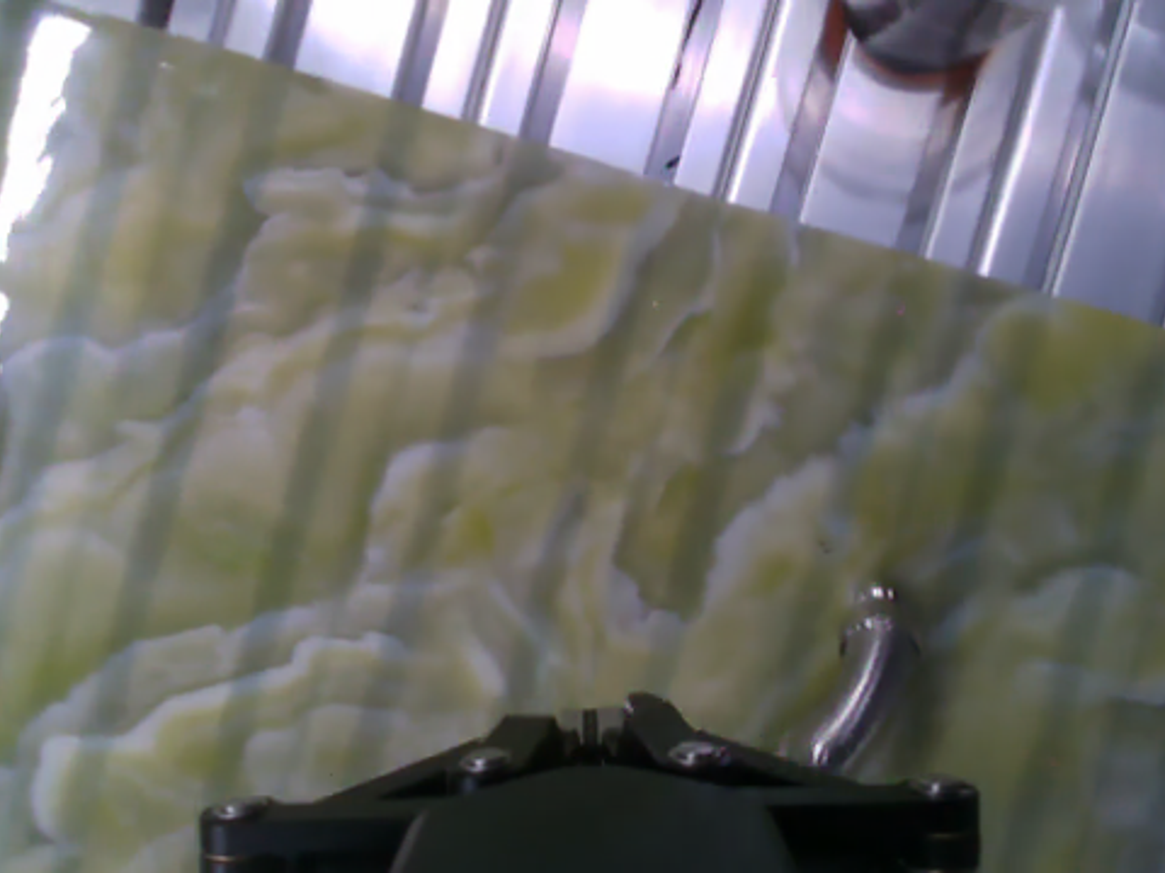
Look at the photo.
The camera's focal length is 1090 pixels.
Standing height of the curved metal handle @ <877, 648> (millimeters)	44
